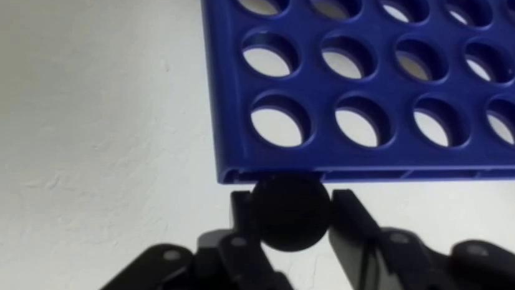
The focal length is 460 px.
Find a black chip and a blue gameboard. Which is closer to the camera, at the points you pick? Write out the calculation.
Black chip: pixel (291, 221), depth ≈ 15.8 cm
Blue gameboard: pixel (385, 62), depth ≈ 18.9 cm
Depths: 15.8 < 18.9
Closer: black chip
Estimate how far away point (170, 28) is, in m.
0.365
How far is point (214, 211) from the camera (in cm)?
33.5
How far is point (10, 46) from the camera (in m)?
0.287
